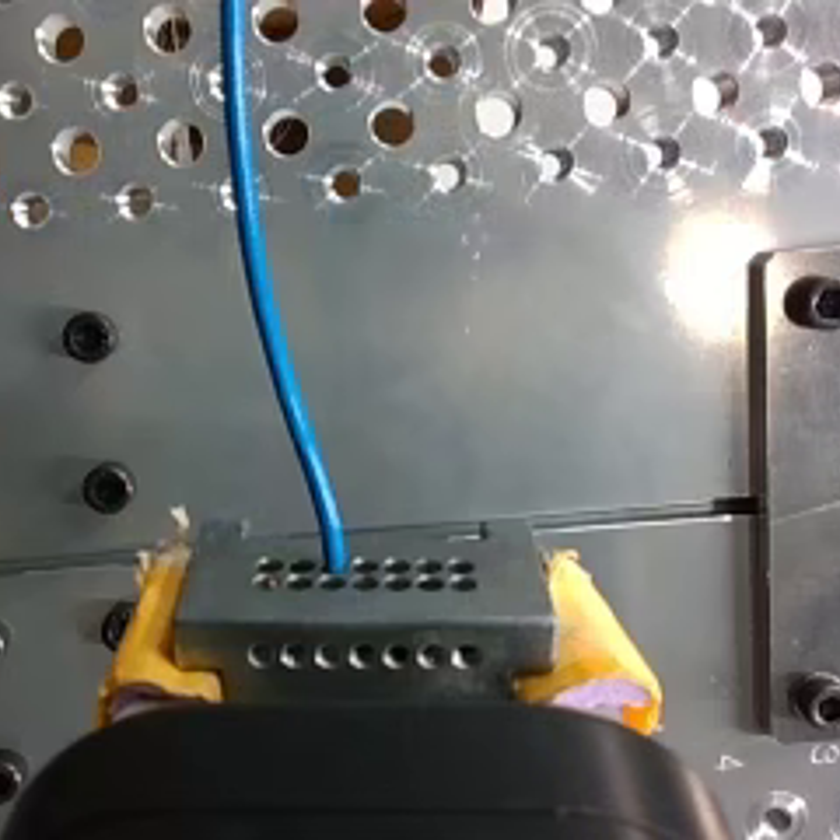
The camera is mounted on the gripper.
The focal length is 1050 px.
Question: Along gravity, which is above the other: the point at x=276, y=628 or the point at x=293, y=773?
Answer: the point at x=293, y=773

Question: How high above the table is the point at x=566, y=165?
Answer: 0.0 inches

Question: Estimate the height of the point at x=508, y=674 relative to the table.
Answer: 4.0 inches

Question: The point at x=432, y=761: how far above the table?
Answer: 5.3 inches

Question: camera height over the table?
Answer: 8.1 inches

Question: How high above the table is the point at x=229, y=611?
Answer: 4.0 inches

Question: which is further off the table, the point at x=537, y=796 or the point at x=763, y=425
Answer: the point at x=537, y=796

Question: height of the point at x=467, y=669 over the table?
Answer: 4.0 inches

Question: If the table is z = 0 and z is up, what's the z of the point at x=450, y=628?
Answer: 4.1 inches

